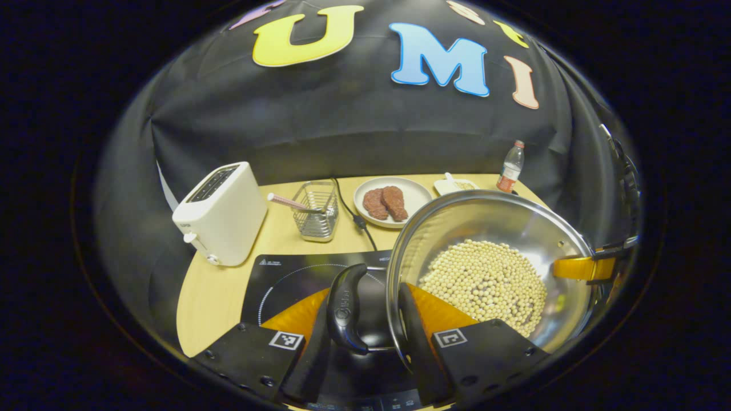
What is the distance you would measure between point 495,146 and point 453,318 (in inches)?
30.96

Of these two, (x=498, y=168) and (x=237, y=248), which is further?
(x=498, y=168)

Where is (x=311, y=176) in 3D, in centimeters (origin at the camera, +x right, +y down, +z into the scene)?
(-19.2, -12.9, 61.0)

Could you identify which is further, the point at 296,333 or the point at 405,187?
the point at 405,187

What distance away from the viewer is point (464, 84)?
407 millimetres

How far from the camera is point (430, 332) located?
2.77 inches

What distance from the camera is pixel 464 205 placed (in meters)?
0.205

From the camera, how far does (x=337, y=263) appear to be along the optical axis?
0.294 metres

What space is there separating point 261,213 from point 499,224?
1.778ft

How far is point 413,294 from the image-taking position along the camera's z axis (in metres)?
0.117

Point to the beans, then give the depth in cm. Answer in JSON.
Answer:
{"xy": [486, 285], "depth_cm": 17.3}

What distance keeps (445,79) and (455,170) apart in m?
0.399

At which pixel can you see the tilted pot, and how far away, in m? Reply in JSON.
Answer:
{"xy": [491, 228], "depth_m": 0.219}

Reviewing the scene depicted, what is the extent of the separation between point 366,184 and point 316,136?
0.233 metres

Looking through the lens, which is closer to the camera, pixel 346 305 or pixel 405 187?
pixel 346 305

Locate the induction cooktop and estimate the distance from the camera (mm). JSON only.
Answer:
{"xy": [297, 274], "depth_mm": 273}

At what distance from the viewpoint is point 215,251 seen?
274 millimetres

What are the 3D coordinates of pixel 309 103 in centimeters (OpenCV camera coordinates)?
(-16.5, -35.1, 42.9)

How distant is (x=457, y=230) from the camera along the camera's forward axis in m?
0.220

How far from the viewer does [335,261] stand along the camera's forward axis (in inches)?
11.73
